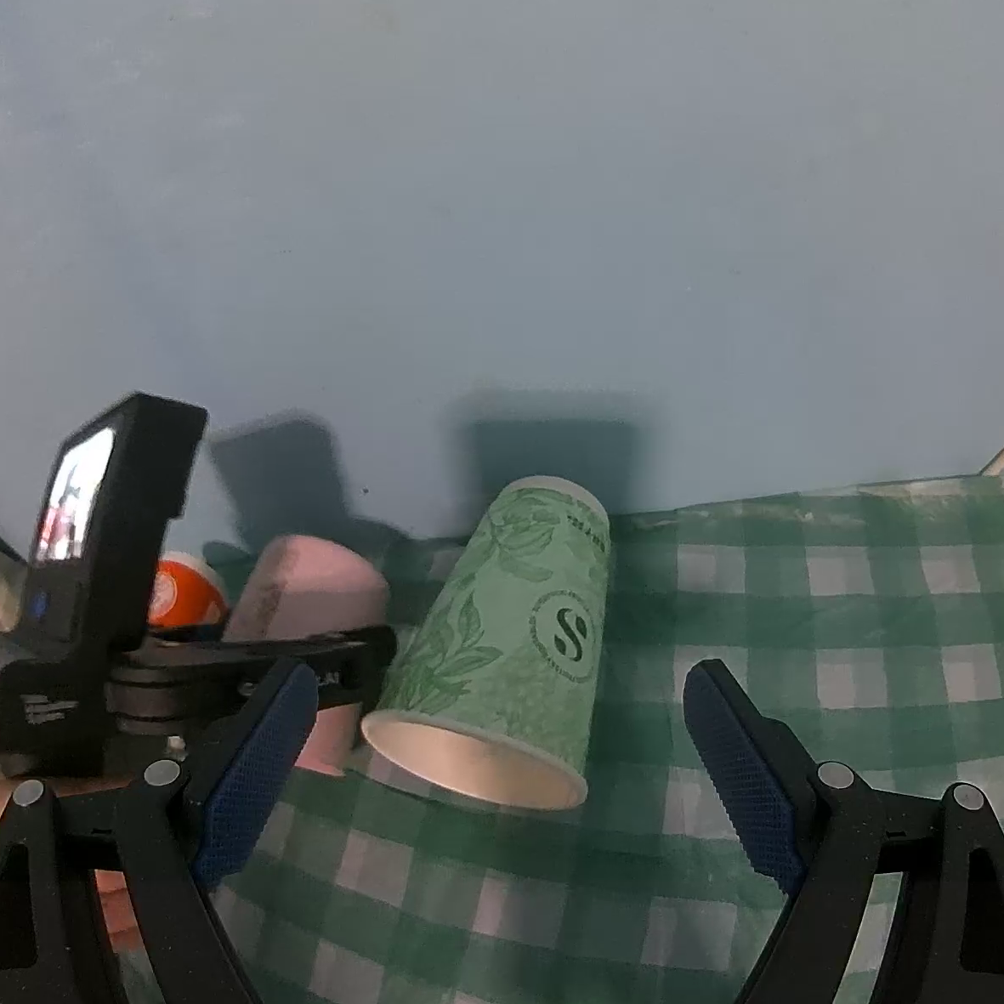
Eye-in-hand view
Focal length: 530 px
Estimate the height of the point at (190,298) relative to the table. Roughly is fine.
It's 7 inches up.
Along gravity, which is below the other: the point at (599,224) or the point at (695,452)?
It's the point at (695,452).
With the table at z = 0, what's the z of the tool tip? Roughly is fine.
The tips are 4 inches up.
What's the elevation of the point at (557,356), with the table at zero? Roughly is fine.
Its height is 4 inches.
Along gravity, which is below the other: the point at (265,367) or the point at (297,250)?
It's the point at (265,367).
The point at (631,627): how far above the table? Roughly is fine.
Its height is 0 inches.
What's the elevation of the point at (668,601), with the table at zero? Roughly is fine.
Its height is 0 inches.
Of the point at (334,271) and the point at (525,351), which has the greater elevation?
The point at (334,271) is higher.
